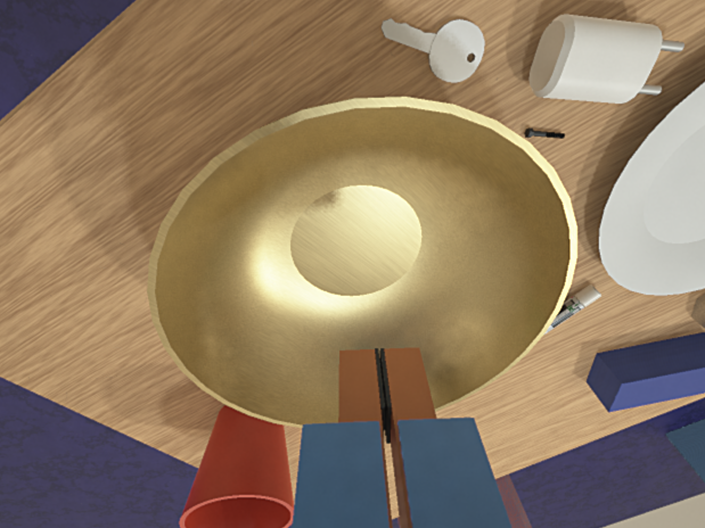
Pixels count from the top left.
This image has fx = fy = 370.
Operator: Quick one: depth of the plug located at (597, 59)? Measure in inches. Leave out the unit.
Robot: 6.3
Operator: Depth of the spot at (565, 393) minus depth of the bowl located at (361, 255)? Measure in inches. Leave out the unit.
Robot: 5.2
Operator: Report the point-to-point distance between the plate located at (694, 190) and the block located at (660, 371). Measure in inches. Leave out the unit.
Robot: 6.2
